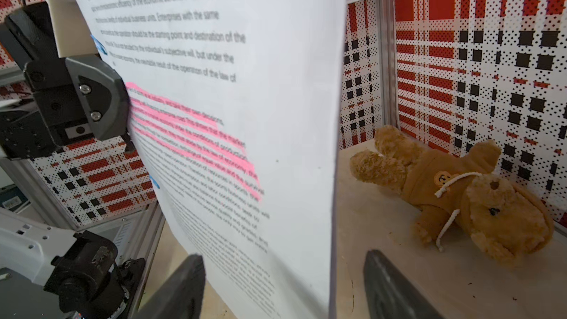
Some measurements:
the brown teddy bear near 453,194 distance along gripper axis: 0.264 m
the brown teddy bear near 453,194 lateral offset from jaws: Right 0.291 m
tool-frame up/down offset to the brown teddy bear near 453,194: Down 0.175 m
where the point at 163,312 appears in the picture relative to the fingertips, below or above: Below
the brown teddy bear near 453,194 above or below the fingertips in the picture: Above
